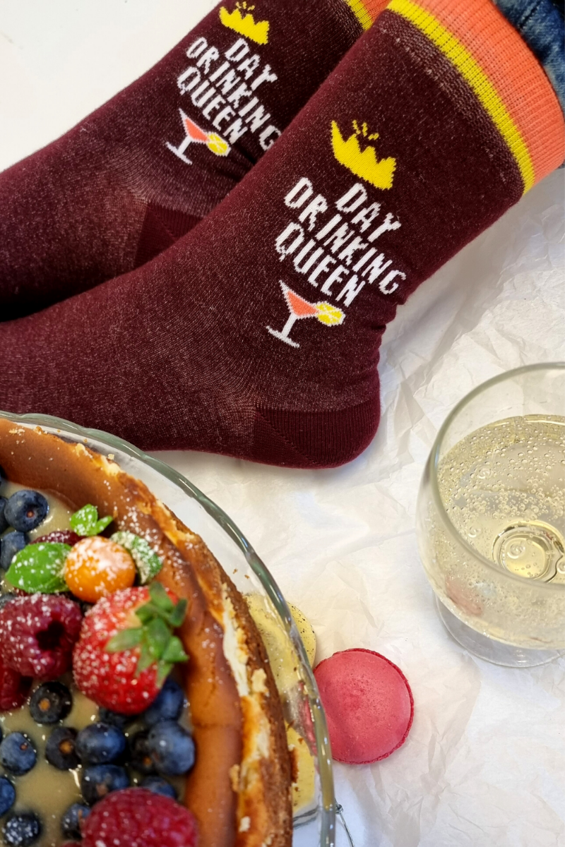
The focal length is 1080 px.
[request] Edge to edge, how wide is the orange berry? Use m. Just the number.
[reply] 0.020
[request] I'm curious how wide the pink macaron is. Use m. Just the number.
[reply] 0.040
[request] Of the strawberry and the pink macaron, which one is farther from the camera?
[reply] pink macaron
[request] From the camera, how far is the blueberry near (171, 749)? Use m. Just the number.
[reply] 0.291
[request] Let's figure out how wide the blueberry near (171, 749) is. Use m. Just the number.
[reply] 0.015
[request] How far away does the orange berry sit from the point where this was shot? Use m. Just the number.
[reply] 0.305
